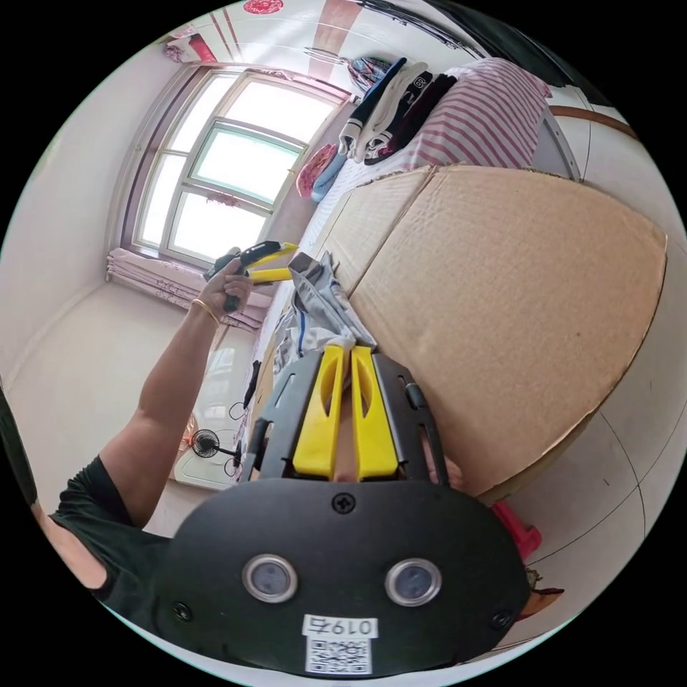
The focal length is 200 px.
| distance from camera to the spot at pixel <223, 441> | 1.67 m. |
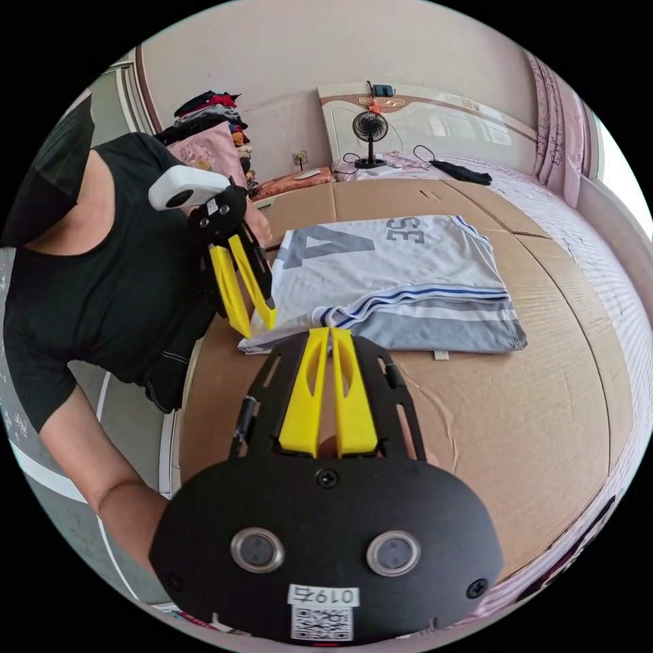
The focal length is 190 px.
| distance from camera to the spot at pixel <291, 307> | 0.38 m. |
